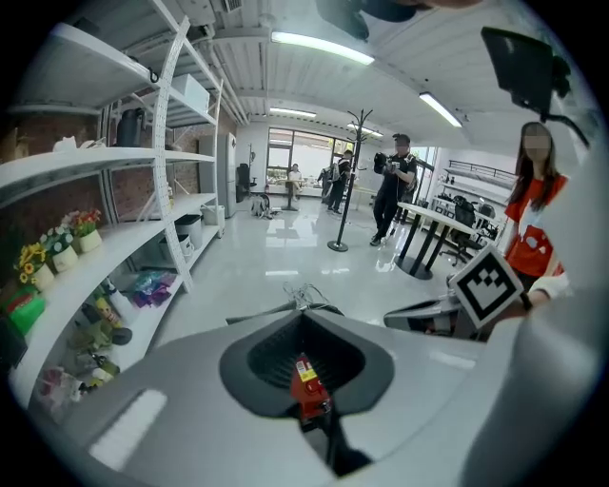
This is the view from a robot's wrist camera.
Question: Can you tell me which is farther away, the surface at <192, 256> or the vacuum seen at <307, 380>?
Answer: the surface at <192, 256>

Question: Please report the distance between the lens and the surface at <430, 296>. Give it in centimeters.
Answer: 113cm

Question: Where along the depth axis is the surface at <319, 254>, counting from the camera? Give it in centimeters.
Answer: 166cm

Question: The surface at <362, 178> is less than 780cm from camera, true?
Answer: yes

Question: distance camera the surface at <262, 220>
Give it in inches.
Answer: 99in

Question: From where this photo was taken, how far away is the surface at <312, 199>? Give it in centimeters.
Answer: 521cm

